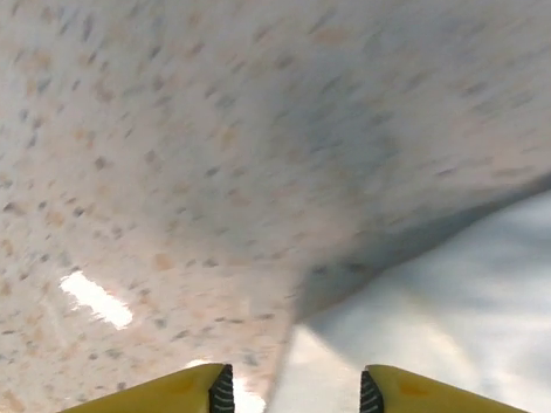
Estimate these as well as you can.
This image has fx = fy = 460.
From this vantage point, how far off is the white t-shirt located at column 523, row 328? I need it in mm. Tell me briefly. Depth: 120 millimeters.
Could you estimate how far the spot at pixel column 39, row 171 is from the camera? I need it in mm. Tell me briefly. Roughly 114 millimeters from the viewpoint.
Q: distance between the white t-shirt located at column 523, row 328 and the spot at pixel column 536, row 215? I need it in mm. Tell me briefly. About 31 millimeters apart.
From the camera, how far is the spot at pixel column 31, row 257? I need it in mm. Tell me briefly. 118 millimeters, roughly.
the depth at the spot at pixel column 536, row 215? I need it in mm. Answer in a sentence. The camera is 114 millimeters from the spot at pixel column 536, row 215.
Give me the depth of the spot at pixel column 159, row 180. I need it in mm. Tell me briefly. Approximately 114 millimeters.
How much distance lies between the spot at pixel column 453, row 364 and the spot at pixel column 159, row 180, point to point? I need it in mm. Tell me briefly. Somewhere around 93 millimeters.
